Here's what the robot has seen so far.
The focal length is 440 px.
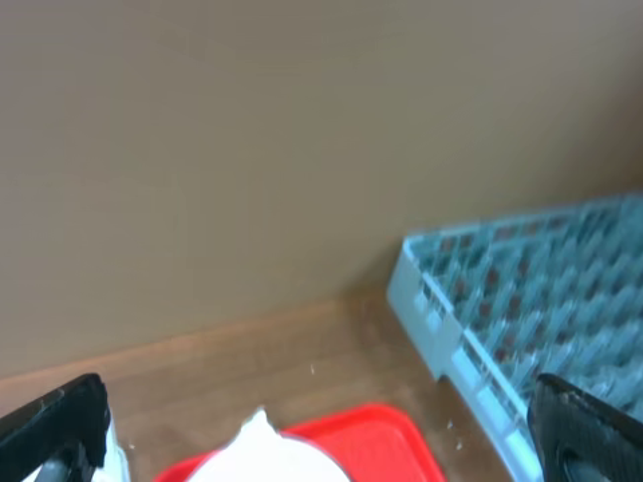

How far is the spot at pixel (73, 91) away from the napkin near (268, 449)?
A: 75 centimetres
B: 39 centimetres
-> B
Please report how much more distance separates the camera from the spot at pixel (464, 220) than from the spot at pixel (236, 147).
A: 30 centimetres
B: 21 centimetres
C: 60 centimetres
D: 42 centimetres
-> B
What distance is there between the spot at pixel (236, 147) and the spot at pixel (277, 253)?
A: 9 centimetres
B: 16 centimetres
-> B
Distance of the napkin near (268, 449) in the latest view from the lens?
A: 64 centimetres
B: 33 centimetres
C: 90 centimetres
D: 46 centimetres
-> D
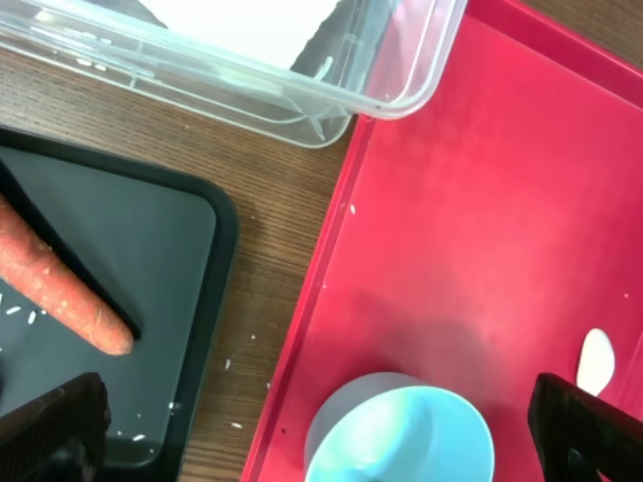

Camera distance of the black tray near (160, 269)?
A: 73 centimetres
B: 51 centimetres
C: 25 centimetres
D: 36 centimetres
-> C
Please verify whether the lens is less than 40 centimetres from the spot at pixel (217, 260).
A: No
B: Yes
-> B
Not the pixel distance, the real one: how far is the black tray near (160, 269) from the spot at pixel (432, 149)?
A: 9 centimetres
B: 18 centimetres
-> B
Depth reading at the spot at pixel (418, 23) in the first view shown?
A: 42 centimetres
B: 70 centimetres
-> A
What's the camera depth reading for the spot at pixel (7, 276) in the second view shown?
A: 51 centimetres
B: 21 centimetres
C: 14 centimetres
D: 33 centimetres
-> B
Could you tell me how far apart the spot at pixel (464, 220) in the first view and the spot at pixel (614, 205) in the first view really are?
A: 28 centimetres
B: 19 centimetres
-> A
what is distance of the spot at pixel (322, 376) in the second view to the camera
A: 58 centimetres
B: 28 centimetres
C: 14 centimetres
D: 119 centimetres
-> B
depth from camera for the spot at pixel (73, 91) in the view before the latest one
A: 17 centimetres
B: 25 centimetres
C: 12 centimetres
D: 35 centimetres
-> D
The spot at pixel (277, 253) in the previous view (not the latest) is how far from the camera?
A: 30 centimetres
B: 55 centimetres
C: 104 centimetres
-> B
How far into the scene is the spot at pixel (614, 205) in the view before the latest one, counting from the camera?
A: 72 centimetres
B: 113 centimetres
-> A
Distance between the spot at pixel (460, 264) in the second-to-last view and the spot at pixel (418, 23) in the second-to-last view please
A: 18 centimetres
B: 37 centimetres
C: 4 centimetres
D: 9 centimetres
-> B
